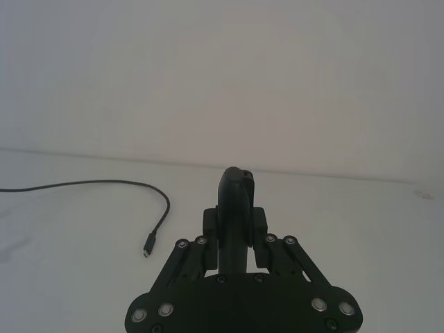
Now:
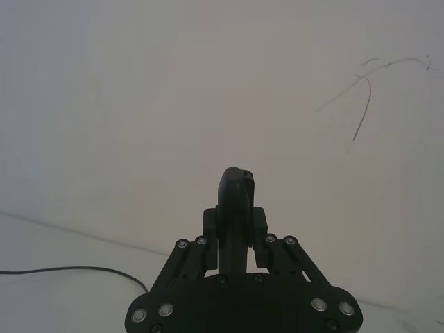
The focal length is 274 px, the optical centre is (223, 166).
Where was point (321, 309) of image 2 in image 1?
on the gripper
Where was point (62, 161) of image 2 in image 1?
[40, 79]
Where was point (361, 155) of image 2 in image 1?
[374, 11]
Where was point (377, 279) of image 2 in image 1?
[391, 155]
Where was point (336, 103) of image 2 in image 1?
out of view
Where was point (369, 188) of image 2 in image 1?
[383, 52]
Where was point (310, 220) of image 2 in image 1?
[319, 101]
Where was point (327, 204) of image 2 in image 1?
[336, 79]
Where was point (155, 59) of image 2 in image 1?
out of view
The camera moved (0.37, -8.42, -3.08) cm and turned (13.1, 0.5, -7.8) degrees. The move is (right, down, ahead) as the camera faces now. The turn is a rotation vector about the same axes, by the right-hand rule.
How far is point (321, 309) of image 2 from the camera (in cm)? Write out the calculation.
In image 1: it moves with the camera, so can't triangulate
Depth by eye ≈ 9.9 cm
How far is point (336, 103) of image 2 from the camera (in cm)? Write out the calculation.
In image 1: out of view, so can't triangulate
Depth by eye ≈ 47.4 cm
